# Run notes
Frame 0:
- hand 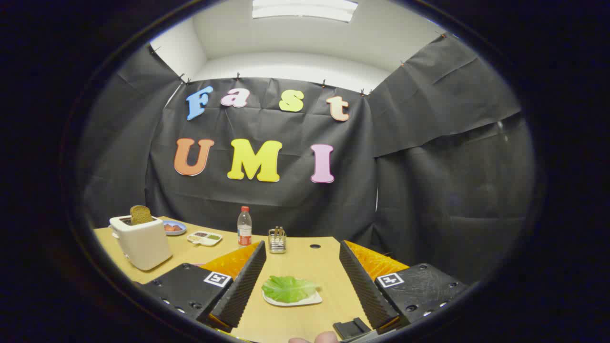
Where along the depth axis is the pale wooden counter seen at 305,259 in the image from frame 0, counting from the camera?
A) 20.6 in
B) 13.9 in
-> A) 20.6 in
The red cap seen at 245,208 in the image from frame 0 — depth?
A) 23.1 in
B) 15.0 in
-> A) 23.1 in
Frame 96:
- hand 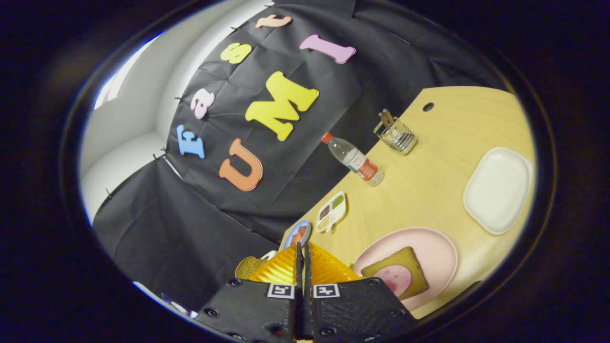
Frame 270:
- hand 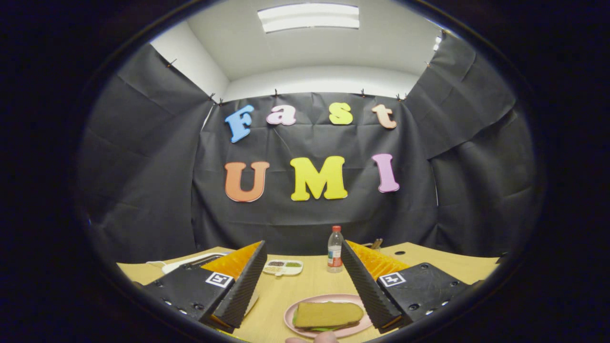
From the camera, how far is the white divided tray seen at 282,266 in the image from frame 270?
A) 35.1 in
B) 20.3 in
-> B) 20.3 in
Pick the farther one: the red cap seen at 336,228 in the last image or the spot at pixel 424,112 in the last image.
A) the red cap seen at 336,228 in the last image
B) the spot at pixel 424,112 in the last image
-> B) the spot at pixel 424,112 in the last image
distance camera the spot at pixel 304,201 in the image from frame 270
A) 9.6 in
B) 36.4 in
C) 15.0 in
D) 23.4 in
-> B) 36.4 in
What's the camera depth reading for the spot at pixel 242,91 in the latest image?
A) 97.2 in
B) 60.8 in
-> B) 60.8 in
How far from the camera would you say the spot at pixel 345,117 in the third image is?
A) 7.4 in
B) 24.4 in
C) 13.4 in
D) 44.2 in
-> D) 44.2 in
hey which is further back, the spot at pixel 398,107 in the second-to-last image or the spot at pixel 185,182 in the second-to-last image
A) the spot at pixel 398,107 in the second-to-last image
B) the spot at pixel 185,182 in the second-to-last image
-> B) the spot at pixel 185,182 in the second-to-last image
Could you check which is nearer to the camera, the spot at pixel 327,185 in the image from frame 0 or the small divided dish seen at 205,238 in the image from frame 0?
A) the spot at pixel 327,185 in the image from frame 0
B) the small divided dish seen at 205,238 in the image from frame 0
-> B) the small divided dish seen at 205,238 in the image from frame 0
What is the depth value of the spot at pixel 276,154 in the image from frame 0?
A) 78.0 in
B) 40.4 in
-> B) 40.4 in
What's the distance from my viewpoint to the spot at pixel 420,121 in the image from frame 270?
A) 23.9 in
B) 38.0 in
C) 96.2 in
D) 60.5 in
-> B) 38.0 in
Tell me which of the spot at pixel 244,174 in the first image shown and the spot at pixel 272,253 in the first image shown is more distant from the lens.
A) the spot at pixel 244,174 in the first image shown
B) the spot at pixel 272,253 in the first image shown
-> A) the spot at pixel 244,174 in the first image shown
